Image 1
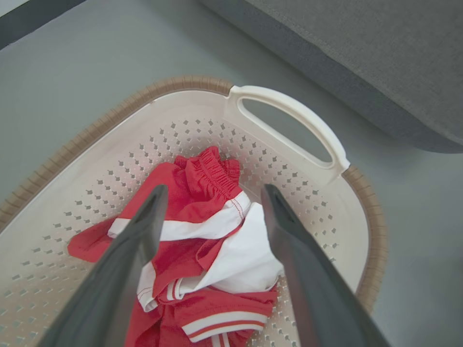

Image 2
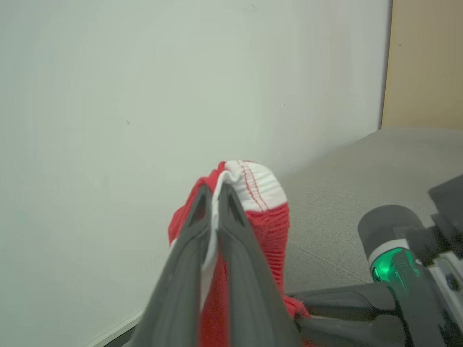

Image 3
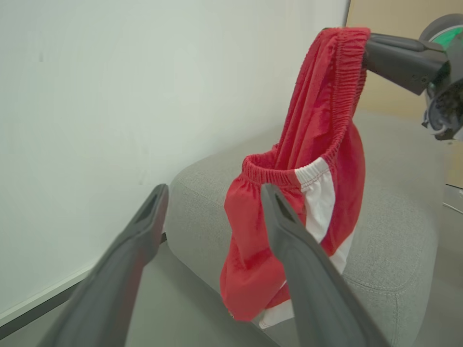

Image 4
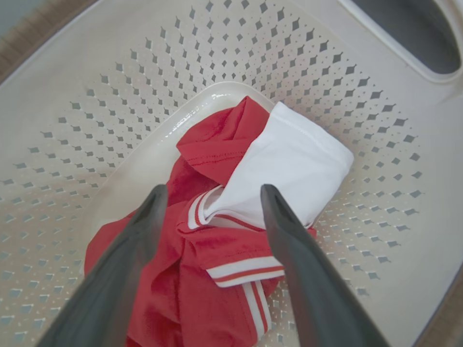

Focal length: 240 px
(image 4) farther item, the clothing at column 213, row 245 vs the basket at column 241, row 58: basket
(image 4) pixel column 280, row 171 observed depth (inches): 7.0
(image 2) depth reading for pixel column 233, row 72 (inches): 27.2
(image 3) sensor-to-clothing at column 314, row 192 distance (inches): 7.7
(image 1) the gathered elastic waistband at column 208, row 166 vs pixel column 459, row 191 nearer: gathered elastic waistband at column 208, row 166
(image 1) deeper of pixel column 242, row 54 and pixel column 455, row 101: pixel column 242, row 54
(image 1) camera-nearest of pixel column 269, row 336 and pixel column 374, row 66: pixel column 269, row 336
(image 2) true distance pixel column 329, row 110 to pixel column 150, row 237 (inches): 36.4
